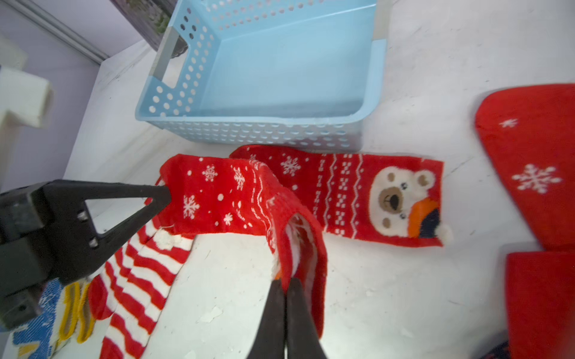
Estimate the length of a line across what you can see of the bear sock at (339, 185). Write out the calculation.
Actual size ~ 8.0 cm
Edge pixels: (335, 234), (342, 154)
Size in pixels = sqrt((342 - 335)**2 + (234 - 154)**2) = 80 px
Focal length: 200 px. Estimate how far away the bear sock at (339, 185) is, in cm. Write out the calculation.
Distance = focal length * actual size / size in pixels = 200 * 8.0 / 80 = 20.0 cm
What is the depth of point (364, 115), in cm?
14.6
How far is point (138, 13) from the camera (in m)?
0.361
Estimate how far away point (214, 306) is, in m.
0.240
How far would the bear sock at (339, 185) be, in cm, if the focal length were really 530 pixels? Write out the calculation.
Distance = focal length * actual size / size in pixels = 530 * 8.0 / 80 = 53.0 cm
